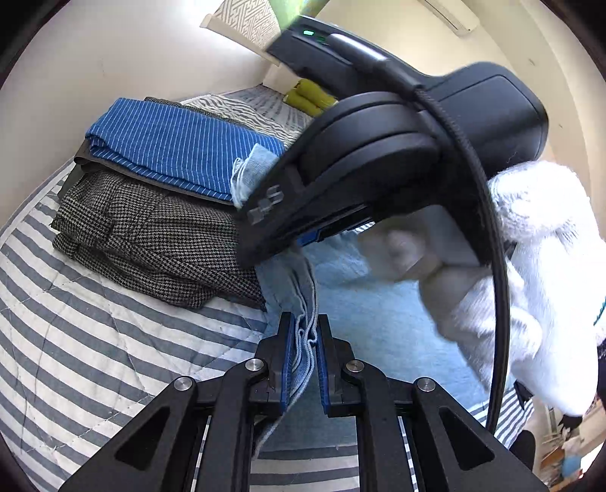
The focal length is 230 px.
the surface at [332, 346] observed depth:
9.1cm
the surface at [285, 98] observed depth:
130.7cm
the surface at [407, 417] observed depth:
6.1cm
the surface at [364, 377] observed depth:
7.0cm
